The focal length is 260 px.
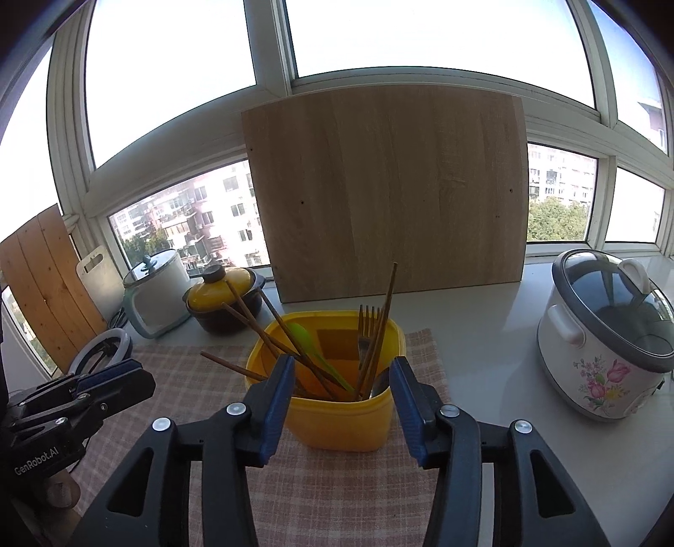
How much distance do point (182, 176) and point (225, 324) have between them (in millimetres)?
376

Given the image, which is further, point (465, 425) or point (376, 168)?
point (376, 168)

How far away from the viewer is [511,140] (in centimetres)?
35.7

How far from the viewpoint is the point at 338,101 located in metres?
0.361

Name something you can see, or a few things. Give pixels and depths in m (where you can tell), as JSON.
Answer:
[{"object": "flowered rice cooker", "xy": [607, 337]}, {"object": "yellow plastic tub", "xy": [337, 425], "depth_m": 0.208}, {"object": "metal fork", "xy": [367, 324], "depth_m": 0.271}, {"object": "wooden board", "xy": [388, 194], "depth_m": 0.437}, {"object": "green spoon", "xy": [308, 341], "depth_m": 0.282}, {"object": "pink checked cloth", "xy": [337, 497], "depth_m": 0.226}]

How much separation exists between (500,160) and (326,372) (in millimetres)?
483

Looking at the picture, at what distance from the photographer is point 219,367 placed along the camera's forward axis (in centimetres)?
42.0

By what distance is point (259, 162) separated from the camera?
1.385ft

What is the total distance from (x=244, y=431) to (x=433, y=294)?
49.1 cm

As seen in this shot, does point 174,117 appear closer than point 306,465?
No

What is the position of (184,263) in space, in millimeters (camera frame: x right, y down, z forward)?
(-470, -89, 684)

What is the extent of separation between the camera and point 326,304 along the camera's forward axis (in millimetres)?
538

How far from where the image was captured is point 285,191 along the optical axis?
0.447 metres

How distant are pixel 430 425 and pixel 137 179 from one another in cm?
74.7

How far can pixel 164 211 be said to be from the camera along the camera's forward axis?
1.929 ft

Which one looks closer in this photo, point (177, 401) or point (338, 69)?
point (177, 401)

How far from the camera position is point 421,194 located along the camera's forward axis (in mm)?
432

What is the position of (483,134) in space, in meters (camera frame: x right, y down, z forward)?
(0.270, -0.295, 0.362)
